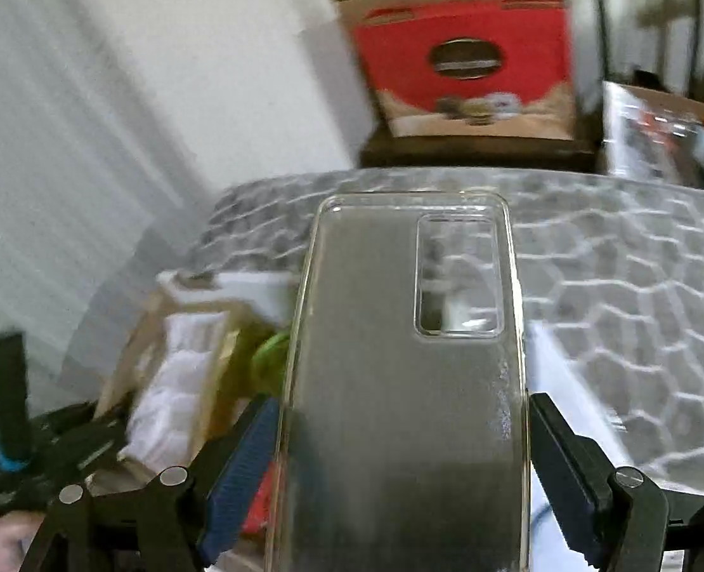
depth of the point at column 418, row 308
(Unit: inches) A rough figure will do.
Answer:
The point at column 418, row 308 sits about 5 inches away.
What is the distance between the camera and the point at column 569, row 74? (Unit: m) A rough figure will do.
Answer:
0.45 meters from the camera.
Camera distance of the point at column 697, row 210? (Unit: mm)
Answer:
Close to 217 millimeters.
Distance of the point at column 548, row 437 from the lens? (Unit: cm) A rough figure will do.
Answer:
Depth: 9 centimeters.
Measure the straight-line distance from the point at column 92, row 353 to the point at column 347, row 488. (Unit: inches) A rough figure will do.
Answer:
About 23 inches apart.
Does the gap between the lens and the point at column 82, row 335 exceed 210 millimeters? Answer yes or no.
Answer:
Yes.
